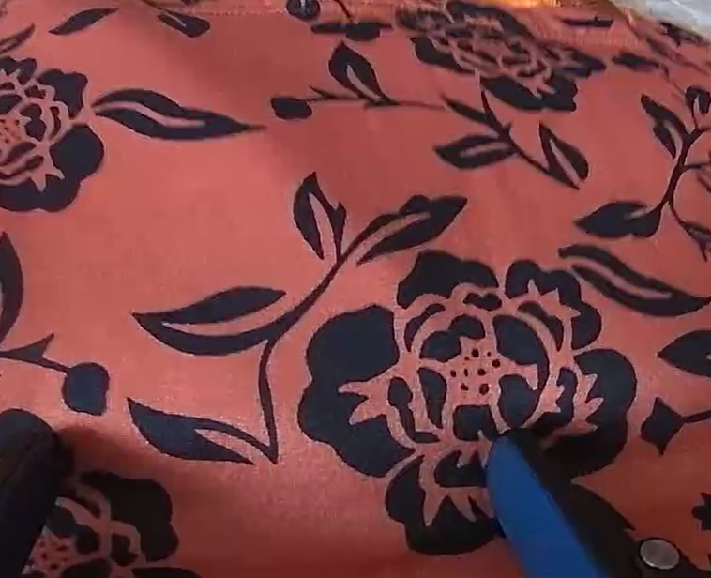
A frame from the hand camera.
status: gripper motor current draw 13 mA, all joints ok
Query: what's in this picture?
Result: a close-up of reddish-orange fabric printed with dark flowers and leafy stems, with gripper fingers at the bottom, one of them partly blue.
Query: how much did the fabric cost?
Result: can't tell from a photo
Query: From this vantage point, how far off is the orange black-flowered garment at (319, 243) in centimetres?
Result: ~13.1 cm
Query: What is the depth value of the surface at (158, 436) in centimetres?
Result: ~11.0 cm
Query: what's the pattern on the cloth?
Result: dark flowers and leaves
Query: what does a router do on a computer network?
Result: forwards data between networks
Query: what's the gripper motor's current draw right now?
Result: the gripper motor is drawing 13 mA.
